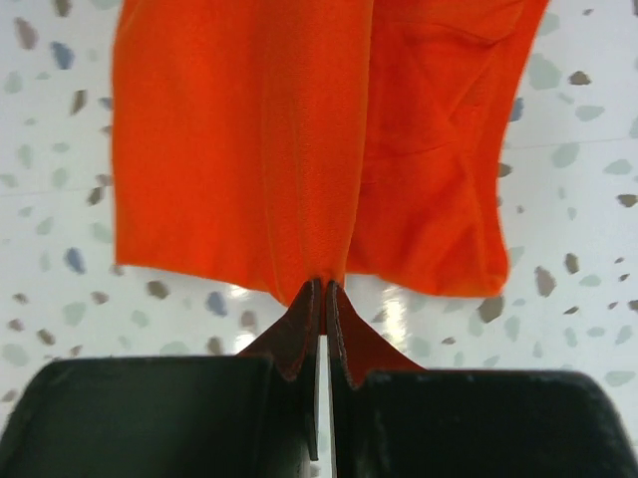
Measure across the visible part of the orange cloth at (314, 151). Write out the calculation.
True size ≈ 23.9 cm
Edges: (112, 151), (498, 151)
Size in the image = 498 - 112 = 386 px
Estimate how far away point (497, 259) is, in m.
0.246
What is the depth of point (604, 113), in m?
0.241
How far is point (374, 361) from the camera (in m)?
0.078
